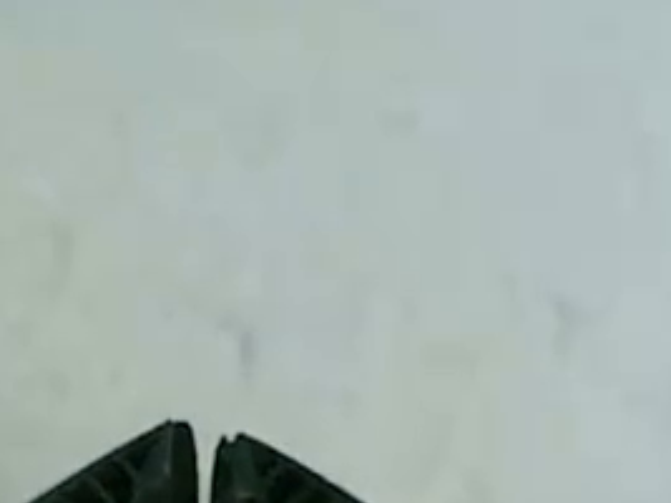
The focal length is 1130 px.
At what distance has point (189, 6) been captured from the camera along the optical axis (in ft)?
1.104

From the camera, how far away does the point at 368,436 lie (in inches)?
9.77

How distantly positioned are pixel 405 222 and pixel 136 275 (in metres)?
0.069

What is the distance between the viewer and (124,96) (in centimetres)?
31.1

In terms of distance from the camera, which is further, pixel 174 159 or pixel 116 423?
pixel 174 159

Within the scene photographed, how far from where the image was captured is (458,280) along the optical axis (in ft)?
0.915

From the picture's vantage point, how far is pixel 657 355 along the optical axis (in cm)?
27.0

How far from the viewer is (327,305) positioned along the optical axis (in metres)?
0.271

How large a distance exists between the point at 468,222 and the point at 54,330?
10.7 centimetres

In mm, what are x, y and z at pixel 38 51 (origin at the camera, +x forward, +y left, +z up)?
(319, 83, 56)

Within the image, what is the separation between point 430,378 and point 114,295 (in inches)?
3.03

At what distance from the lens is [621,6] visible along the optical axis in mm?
353

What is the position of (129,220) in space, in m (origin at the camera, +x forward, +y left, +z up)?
(0.282, 0.052, 0.008)

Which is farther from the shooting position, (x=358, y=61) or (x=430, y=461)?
(x=358, y=61)

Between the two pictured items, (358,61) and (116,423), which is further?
(358,61)

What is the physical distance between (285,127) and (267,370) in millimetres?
80

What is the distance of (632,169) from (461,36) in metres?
0.066

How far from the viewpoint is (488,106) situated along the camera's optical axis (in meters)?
0.320

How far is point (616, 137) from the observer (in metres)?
0.316

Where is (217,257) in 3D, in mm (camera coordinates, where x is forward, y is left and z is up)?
(277, 29, -2)

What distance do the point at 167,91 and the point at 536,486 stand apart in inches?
5.82
